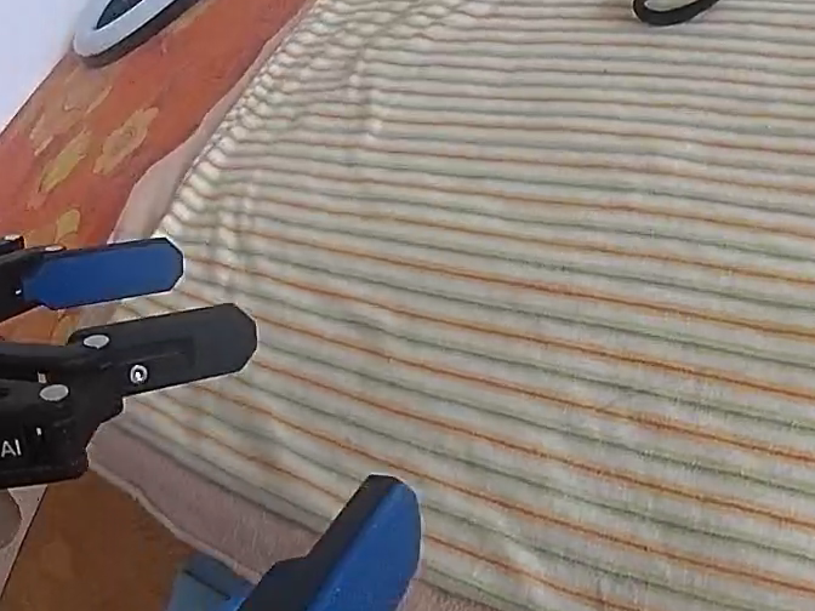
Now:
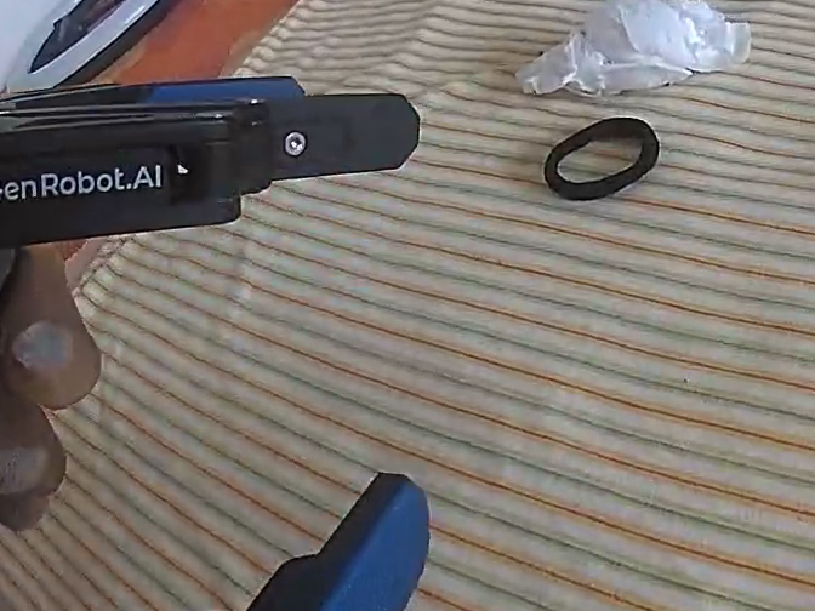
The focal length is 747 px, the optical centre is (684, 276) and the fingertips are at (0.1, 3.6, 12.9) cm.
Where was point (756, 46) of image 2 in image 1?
out of view
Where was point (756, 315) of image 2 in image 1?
out of view
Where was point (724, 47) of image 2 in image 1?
out of view
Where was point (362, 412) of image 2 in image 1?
[498, 182]
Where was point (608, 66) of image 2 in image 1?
out of view
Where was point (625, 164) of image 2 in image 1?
out of view
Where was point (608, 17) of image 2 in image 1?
out of view
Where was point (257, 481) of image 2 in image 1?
[405, 248]
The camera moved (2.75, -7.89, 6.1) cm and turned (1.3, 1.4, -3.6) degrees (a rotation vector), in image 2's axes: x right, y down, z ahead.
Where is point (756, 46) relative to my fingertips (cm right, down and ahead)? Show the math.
Same point in image 1: out of view, so can't triangulate
Depth by eye ~ 30.2 cm
Right of the camera ~ 3.0 cm
Down from the camera ~ -9.7 cm
Offset = (right, down, depth) - fingertips = (3.0, -9.7, 30.2) - (0.1, 3.6, 12.9) = (2.9, -13.3, 17.3) cm
Would the fingertips close on that exact spot? no
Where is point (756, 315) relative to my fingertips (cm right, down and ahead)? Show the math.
Same point in image 1: out of view, so can't triangulate
Depth by eye ~ 22.8 cm
Right of the camera = (x - centre x) * depth / focal length = (756 - 684) * 22.8 / 747 = 2.2 cm
Down from the camera = (y - centre y) * depth / focal length = (315 - 276) * 22.8 / 747 = 1.2 cm
Offset = (right, down, depth) - fingertips = (2.2, 1.2, 22.8) - (0.1, 3.6, 12.9) = (2.1, -2.4, 9.9) cm
Would the fingertips close on that exact spot? no
